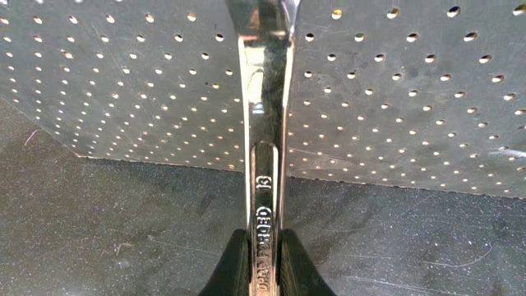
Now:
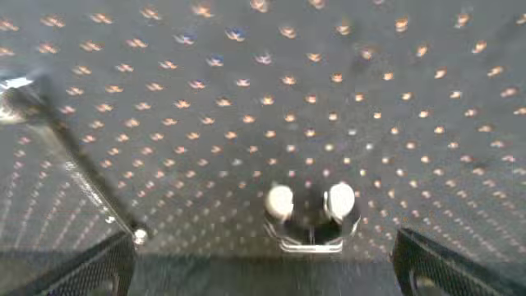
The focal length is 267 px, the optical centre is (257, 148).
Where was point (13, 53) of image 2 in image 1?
out of view
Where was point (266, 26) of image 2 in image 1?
out of view
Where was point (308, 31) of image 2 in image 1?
out of view
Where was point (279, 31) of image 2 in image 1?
out of view
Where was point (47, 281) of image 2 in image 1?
on the gripper
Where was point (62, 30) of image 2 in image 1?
out of view
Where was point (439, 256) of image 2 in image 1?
on the gripper
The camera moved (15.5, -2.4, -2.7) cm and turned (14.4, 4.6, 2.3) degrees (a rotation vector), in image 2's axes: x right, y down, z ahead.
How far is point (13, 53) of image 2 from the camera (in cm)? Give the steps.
Match in image 1: out of view, so can't triangulate
Depth ≈ 14.3 cm
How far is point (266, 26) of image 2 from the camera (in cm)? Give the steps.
Match in image 1: out of view, so can't triangulate
Depth ≈ 11.8 cm
